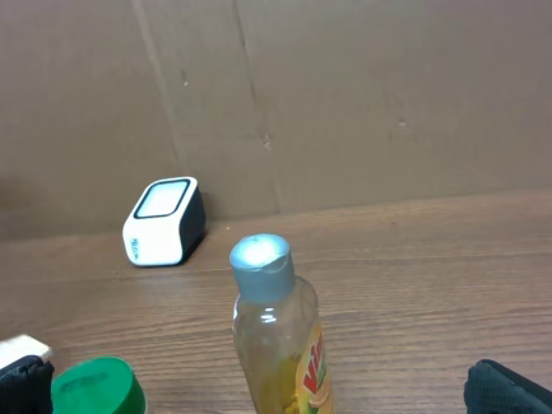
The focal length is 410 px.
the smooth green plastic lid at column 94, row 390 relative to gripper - left: 11 centimeters, down: 13 centimeters, forward: 12 centimeters
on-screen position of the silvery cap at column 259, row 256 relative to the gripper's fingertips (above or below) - above
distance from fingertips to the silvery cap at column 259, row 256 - 11 centimeters
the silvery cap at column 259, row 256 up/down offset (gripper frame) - down: 3 centimeters
